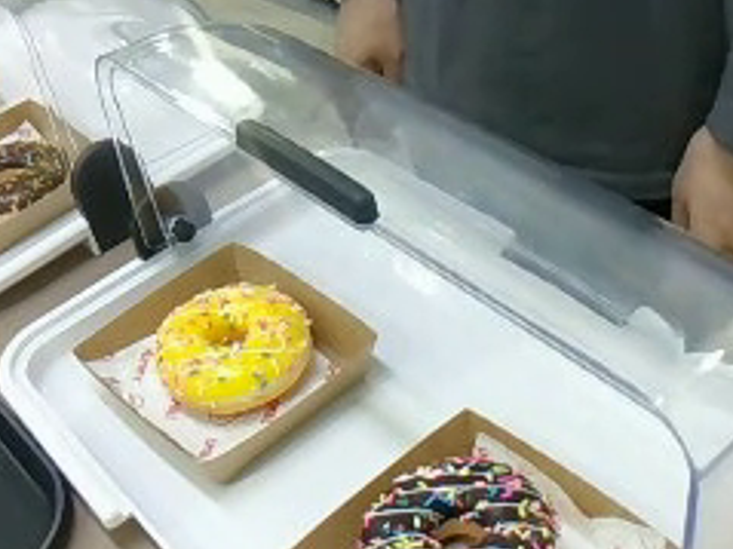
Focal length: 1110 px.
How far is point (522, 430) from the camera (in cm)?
58.7
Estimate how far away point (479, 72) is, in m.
0.744
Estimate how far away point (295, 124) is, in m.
0.513
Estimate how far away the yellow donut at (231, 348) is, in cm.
66.9
